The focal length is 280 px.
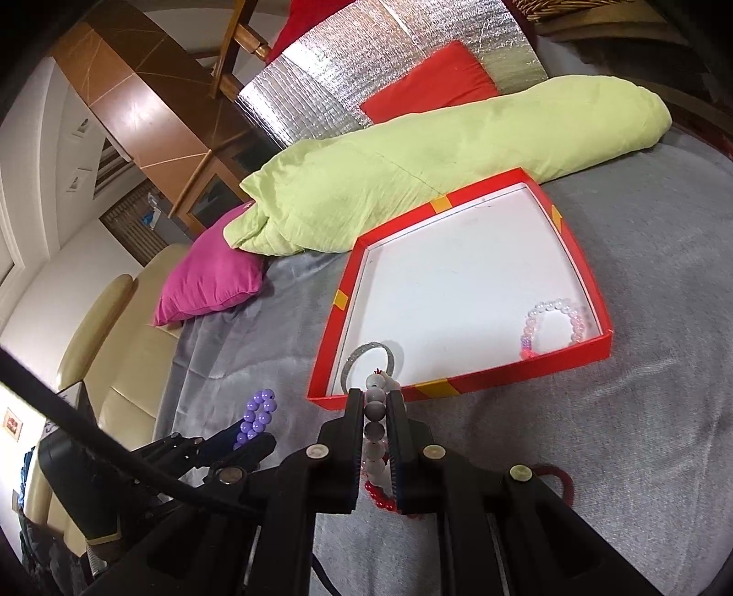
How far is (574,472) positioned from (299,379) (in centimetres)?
31.2

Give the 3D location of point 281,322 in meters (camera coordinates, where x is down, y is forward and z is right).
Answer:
(-0.001, 0.486, -0.159)

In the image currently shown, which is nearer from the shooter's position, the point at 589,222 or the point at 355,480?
the point at 355,480

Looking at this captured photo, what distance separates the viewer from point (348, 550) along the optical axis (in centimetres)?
16.7

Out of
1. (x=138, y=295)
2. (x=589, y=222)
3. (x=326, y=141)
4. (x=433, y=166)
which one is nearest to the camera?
(x=589, y=222)

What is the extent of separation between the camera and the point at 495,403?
0.18 metres

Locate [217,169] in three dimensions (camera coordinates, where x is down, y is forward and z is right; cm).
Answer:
(-54.8, 78.5, -54.7)

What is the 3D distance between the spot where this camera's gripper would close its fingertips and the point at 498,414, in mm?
99

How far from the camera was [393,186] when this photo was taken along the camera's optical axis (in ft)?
1.25

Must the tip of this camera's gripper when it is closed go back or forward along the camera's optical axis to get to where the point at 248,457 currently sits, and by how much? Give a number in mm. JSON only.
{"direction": "forward", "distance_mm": 32}

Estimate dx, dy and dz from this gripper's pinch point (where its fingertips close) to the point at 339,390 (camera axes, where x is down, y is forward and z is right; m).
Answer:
(0.032, 0.152, -0.033)

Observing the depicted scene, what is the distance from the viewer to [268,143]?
901 mm

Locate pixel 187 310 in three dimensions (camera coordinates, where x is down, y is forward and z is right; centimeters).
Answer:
(-3.5, 64.3, -49.5)

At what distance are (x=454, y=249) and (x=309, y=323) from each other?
23.1 centimetres

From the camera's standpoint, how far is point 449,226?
13.34 inches

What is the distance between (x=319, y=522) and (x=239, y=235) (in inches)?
22.10

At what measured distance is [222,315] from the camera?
676 millimetres

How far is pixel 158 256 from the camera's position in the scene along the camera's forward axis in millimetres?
926

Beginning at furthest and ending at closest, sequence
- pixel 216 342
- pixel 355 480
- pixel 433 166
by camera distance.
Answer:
pixel 216 342 > pixel 433 166 > pixel 355 480

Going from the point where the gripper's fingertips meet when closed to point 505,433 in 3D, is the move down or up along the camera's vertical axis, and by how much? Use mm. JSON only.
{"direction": "down", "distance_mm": 36}

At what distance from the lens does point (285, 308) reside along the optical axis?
1.705 ft

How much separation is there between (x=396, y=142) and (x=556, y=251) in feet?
0.91

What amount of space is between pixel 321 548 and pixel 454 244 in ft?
1.11

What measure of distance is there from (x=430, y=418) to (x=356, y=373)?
0.10m

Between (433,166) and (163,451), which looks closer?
(163,451)

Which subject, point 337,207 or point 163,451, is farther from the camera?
point 337,207

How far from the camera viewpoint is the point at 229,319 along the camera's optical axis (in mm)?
683
